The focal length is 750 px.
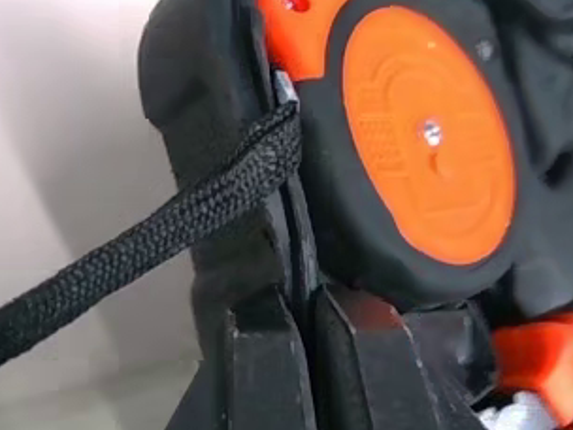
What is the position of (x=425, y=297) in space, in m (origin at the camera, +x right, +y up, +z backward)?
(0.020, -0.012, -0.110)

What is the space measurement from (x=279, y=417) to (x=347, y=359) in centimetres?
1.2

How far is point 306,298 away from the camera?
9.6cm

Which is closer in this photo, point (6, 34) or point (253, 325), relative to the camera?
point (253, 325)

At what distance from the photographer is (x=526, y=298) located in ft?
0.432

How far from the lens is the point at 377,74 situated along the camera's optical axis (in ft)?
0.389

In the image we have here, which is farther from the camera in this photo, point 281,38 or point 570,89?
point 570,89

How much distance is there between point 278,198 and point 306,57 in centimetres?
2.3

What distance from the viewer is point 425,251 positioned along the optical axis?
110mm

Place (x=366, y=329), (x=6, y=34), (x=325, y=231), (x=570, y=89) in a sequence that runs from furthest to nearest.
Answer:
(x=6, y=34) → (x=570, y=89) → (x=325, y=231) → (x=366, y=329)

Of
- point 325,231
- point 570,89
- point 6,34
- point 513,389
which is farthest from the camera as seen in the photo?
point 6,34

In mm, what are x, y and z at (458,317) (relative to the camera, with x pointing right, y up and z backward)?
(27, -17, -121)

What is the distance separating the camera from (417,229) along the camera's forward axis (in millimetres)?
111

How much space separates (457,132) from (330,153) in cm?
3.1

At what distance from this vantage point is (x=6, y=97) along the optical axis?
0.664 feet

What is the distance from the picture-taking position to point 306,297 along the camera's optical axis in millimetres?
96

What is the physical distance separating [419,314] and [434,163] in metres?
0.024

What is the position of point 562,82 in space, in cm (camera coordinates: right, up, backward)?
(5.5, 2.7, -15.6)

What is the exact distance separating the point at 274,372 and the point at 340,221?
3.5cm

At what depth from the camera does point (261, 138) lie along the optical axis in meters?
0.099

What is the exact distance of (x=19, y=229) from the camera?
0.563 feet

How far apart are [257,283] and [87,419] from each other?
0.221 ft

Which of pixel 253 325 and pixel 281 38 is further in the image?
pixel 281 38
